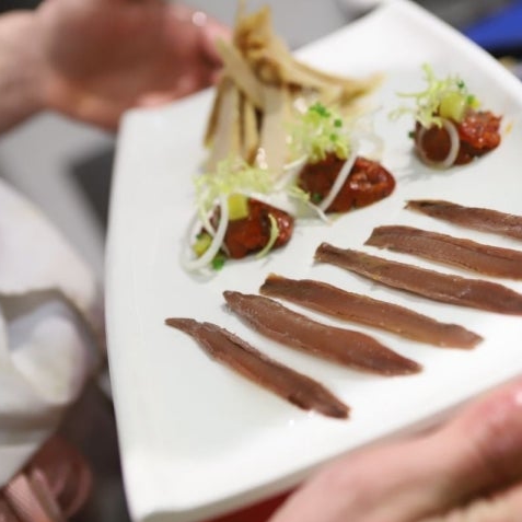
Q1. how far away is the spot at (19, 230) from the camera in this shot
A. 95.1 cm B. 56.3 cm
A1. B

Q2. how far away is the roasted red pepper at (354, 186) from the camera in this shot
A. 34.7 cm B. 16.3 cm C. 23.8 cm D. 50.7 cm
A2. D

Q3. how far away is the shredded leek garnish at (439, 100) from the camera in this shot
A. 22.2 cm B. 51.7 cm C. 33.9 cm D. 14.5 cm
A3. B

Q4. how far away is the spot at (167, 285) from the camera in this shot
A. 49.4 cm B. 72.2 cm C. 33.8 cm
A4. A

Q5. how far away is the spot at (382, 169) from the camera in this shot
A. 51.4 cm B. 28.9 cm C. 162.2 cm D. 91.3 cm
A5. A

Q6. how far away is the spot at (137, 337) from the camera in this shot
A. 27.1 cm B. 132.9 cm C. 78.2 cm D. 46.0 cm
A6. D

